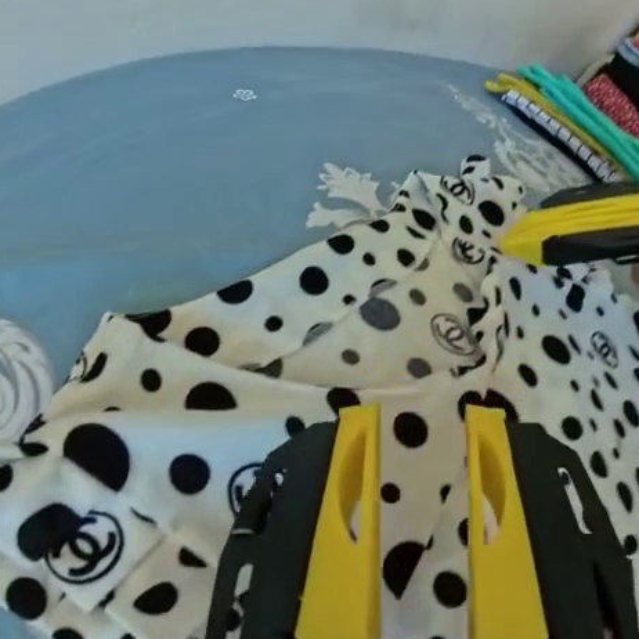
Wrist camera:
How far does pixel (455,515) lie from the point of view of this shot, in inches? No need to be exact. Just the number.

8

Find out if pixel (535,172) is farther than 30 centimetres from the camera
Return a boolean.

true

